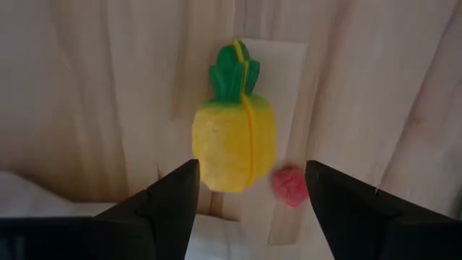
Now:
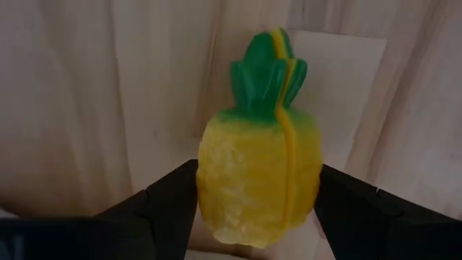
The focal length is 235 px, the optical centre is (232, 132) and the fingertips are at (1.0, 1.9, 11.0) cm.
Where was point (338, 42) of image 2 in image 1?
[272, 46]
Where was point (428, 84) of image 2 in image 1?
[341, 76]
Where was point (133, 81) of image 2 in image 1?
[124, 82]
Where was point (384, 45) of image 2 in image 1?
[306, 47]
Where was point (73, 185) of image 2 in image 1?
[79, 166]
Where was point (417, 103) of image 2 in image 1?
[335, 91]
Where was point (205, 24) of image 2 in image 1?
[175, 37]
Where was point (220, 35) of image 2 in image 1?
[186, 45]
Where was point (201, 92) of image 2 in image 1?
[175, 88]
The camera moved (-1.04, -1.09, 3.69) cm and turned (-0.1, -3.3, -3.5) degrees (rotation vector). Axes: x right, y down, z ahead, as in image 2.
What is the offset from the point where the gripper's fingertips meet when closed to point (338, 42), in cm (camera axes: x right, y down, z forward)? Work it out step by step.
In image 1: (272, 46)
Lens distortion: small
With the camera's turn undone = (272, 46) rotated by (0.1, 3.3, 3.5) degrees = (291, 48)
Shift in x = 291 - 338 = -47 px
Pixels from centre = 291 - 232 = 59 px
Depth = (focal length · move right - pixels from centre · move ahead) / shift = (235 · (-1.04) - 59 · 3.69) / (-47) = (-244.4 - 217.71) / (-47) = -462.11 / (-47) = 9.8 cm
Right of the camera = (x - centre x) · depth / focal length = (338 - 232) · 9.8 / 235 = 4.4 cm
Down from the camera = (y - centre y) · depth / focal length = (42 - 132) · 9.8 / 235 = -3.8 cm
Offset = (right, down, depth) - fingertips = (4.4, -3.8, 9.8) - (1.0, 1.9, 11.0) = (3.4, -5.7, -1.2) cm
Between the fingers? no
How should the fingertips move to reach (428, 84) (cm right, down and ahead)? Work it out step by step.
In image 1: (341, 76)
Lens distortion: small
With the camera's turn undone = (341, 76) rotated by (0.1, 3.3, 3.5) degrees = (361, 81)
Shift in x = 361 - 428 = -67 px
Pixels from centre = 361 - 232 = 129 px
Depth = (focal length · move right - pixels from centre · move ahead) / shift = (235 · (-1.04) - 129 · 3.69) / (-67) = (-244.4 - 476.01) / (-67) = -720.41 / (-67) = 10.8 cm
Right of the camera ≈ 9.2 cm
Down from the camera ≈ -2.2 cm
Offset = (right, down, depth) - fingertips = (9.2, -2.2, 10.8) - (1.0, 1.9, 11.0) = (8.2, -4.1, -0.2) cm
Between the fingers? no
